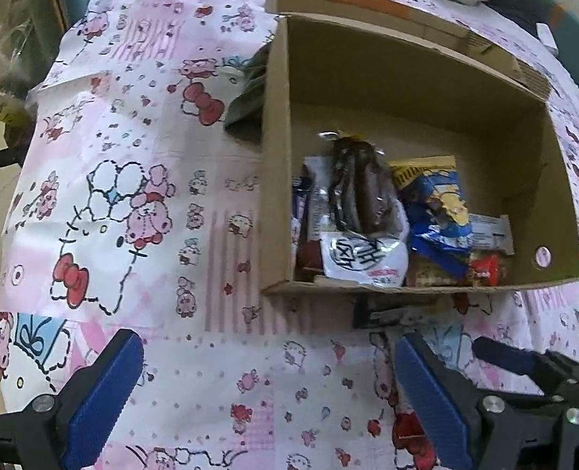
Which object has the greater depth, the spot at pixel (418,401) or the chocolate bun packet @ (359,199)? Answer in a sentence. Of the spot at pixel (418,401) and the chocolate bun packet @ (359,199), the more distant from the viewpoint is the chocolate bun packet @ (359,199).
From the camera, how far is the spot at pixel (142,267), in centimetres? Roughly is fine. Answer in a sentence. The camera is separated from the spot at pixel (142,267) by 23 centimetres.
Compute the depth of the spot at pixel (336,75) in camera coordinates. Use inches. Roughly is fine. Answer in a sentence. The spot at pixel (336,75) lies at roughly 10 inches from the camera.
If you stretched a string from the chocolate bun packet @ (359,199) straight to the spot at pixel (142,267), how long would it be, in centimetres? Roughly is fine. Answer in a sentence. Measured in 3D, the distance from the chocolate bun packet @ (359,199) to the spot at pixel (142,267) is 17 centimetres.
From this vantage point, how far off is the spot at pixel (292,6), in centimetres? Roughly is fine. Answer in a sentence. Looking through the camera, the spot at pixel (292,6) is about 33 centimetres away.
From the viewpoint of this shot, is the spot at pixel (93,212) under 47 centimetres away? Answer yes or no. Yes
